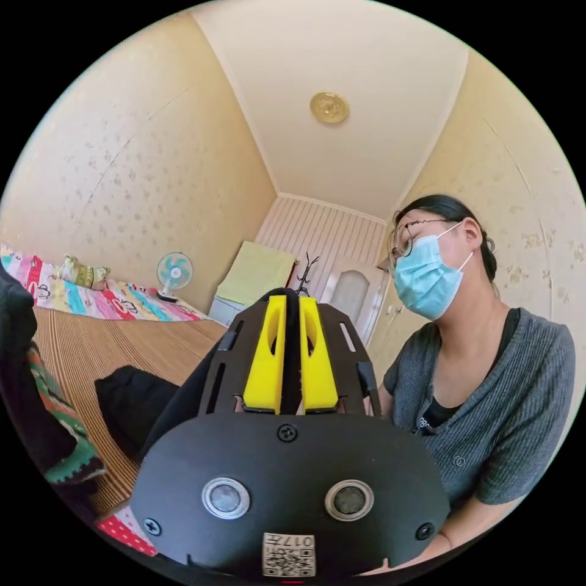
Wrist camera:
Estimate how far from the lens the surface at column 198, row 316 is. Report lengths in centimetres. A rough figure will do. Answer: 177 centimetres
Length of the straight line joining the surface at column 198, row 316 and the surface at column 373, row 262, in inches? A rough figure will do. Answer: 136 inches
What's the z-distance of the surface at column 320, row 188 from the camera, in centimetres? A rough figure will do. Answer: 348 centimetres
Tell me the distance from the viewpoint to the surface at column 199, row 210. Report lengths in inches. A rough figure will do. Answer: 85 inches
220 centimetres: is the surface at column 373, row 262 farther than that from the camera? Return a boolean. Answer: true
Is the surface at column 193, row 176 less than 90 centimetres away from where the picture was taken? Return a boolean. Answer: false
